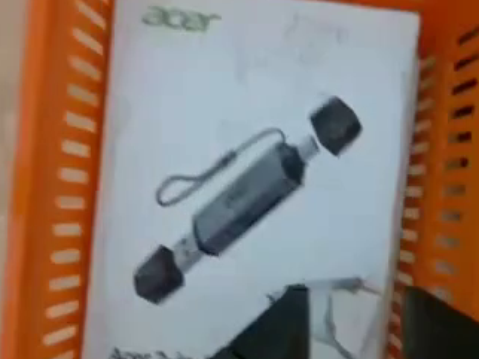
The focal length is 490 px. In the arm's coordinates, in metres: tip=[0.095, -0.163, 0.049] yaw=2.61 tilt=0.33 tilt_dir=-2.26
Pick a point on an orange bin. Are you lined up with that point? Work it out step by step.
Orange bin: at (52, 176)
Where the gripper would land: (335, 279)
Error right in the picture ≈ -0.073 m
Error up in the picture ≈ 0.030 m
Picture right, in the arm's axes = (cos(yaw), sin(yaw)) = (cos(2.61), sin(2.61)) = (-0.862, 0.507)
Picture up, in the arm's axes = (-sin(yaw), cos(yaw)) = (-0.507, -0.862)
Move = error right * picture right + error up * picture up = -0.073 * (-0.862, 0.507) + 0.030 * (-0.507, -0.862) = (0.048, -0.063) m
Target = tip + move = (0.095, -0.163) + (0.048, -0.063) = (0.143, -0.226) m
Distance to move = sqrt(0.048^2 + (-0.063)^2) = 0.079 m
Lined up (within 0.02 m)? 0.079 >= 0.02, so no
